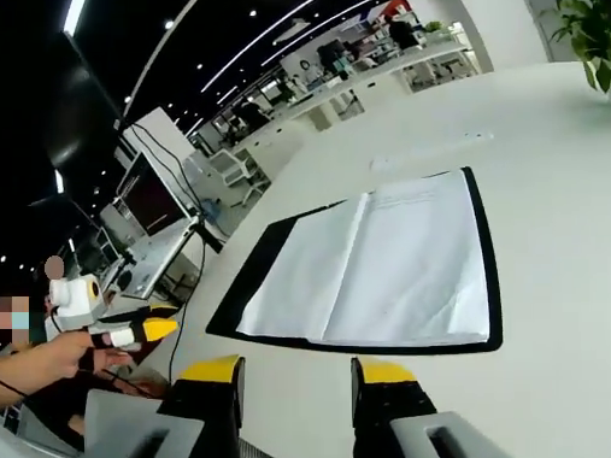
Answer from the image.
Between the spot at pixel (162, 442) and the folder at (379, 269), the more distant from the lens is the folder at (379, 269).
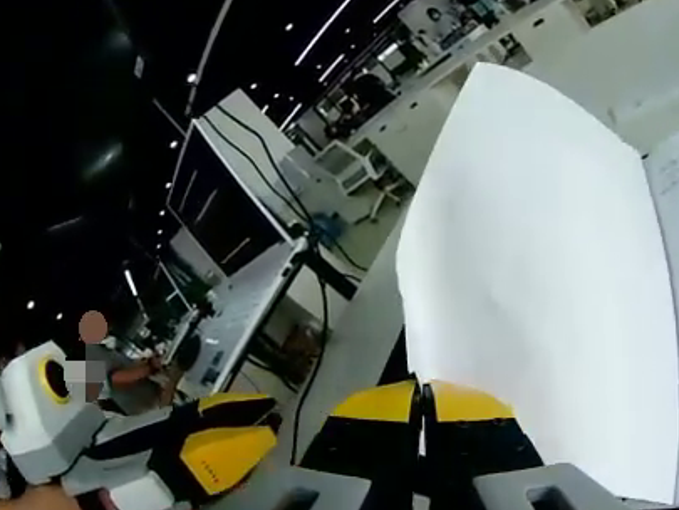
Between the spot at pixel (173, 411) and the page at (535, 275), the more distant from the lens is the spot at pixel (173, 411).
